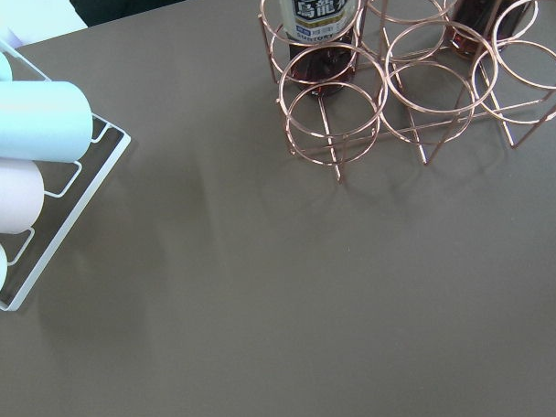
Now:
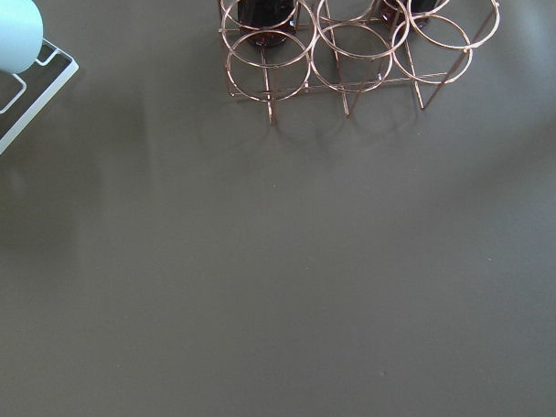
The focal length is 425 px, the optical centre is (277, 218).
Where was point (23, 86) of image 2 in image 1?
[79, 166]
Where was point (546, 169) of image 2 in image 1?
out of view
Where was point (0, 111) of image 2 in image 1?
[59, 194]
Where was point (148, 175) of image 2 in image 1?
[212, 249]
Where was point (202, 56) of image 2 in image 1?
[257, 112]
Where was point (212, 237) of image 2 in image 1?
[285, 314]
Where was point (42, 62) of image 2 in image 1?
[95, 139]
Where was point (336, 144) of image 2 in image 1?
[414, 197]
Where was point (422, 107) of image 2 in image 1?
[513, 145]
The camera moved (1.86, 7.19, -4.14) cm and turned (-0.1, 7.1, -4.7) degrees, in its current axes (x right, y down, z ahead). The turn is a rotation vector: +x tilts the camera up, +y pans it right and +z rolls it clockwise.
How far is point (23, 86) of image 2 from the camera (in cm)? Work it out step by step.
Match in image 1: (79, 166)
Lens distortion: small
Corrected for the turn = (79, 166) rotated by (0.1, -7.1, 4.7) degrees = (16, 142)
Parallax in y = 142 - 86 = 56 px
Pixels from centre = 142 - 218 = -76 px
Depth = (focal length × move down - pixels from centre × move ahead) / parallax = (425 × 7.19 - (-76) × (-4.14)) / 56 = (3055.75 - 314.64) / 56 = 2741.11 / 56 = 48.9 cm
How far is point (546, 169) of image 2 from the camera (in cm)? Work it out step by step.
Match in image 1: out of view, so can't triangulate
Depth ≈ 48.8 cm
